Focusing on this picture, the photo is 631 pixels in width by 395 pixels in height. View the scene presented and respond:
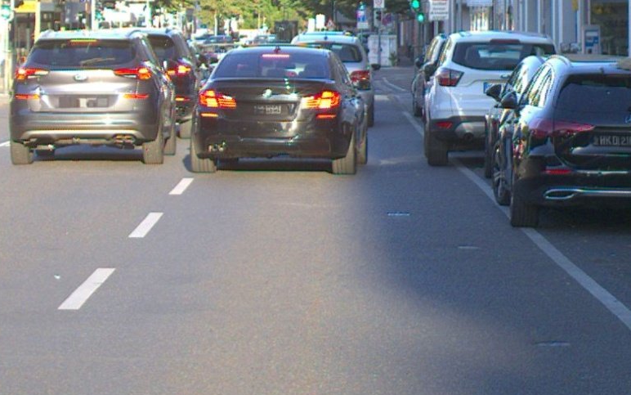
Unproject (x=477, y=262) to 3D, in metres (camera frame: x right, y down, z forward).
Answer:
(1.18, 0.47, 20.40)

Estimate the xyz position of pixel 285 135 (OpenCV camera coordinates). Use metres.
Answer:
(-0.33, -0.68, 30.98)

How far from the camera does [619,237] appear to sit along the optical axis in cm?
2304

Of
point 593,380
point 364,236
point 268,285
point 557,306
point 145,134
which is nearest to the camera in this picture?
point 593,380

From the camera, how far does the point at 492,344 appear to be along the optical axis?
586 inches

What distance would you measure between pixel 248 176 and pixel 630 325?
52.5 feet

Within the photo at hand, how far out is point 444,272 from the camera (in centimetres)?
1966

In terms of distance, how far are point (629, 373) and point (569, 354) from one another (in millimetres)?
972

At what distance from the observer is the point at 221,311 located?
16.7m

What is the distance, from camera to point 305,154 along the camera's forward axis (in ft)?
102

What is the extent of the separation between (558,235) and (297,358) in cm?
963

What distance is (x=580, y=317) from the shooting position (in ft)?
53.8

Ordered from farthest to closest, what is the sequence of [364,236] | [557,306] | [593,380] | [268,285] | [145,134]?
[145,134] → [364,236] → [268,285] → [557,306] → [593,380]

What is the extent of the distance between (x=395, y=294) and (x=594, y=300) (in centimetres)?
125

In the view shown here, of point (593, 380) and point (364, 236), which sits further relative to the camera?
point (364, 236)

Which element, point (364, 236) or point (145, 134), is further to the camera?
point (145, 134)

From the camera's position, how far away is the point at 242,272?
19.3 m

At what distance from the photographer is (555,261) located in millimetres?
20745

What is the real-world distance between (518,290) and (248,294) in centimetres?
182

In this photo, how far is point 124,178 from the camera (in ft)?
103

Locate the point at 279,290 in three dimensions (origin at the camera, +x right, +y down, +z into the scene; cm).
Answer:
(-23, 59, 1796)

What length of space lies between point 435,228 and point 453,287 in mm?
5371

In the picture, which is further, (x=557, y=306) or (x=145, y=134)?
(x=145, y=134)
